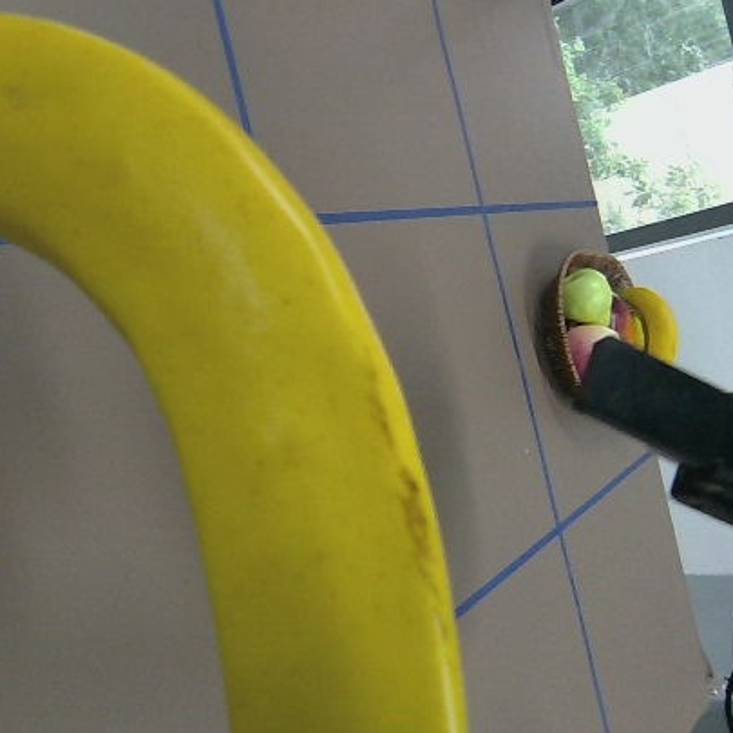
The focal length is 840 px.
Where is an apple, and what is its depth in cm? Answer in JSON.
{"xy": [587, 290], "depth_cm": 105.8}
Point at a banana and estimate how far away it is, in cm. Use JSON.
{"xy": [28, 127], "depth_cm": 14.2}
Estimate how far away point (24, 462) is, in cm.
50.0
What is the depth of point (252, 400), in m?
0.131
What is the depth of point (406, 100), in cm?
91.1
